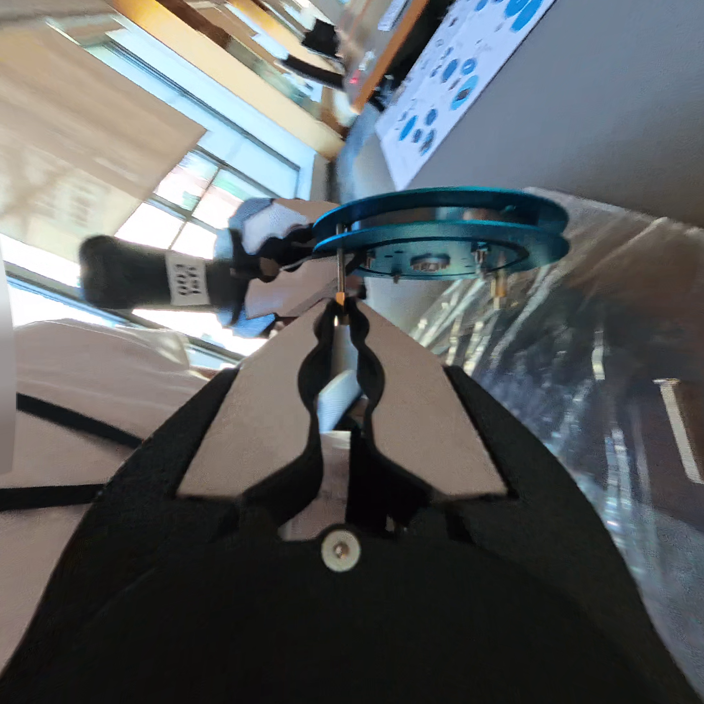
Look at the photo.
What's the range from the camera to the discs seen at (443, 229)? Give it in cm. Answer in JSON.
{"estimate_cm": 12.1}
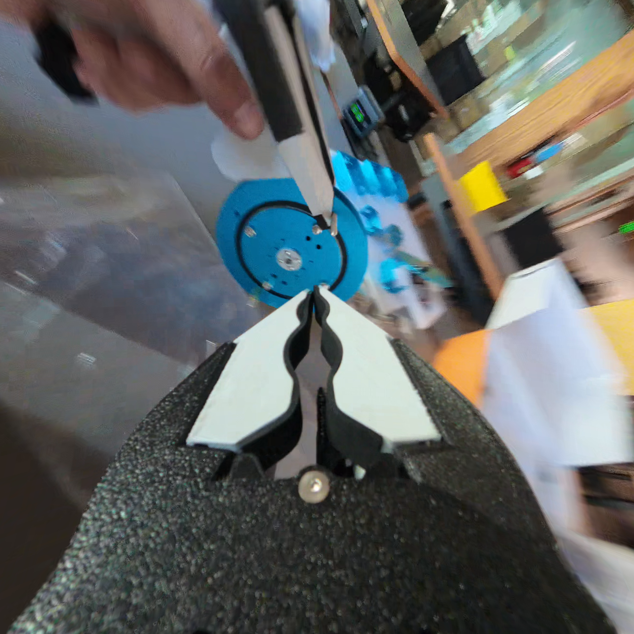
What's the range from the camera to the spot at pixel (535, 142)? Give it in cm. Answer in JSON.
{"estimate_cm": 192.3}
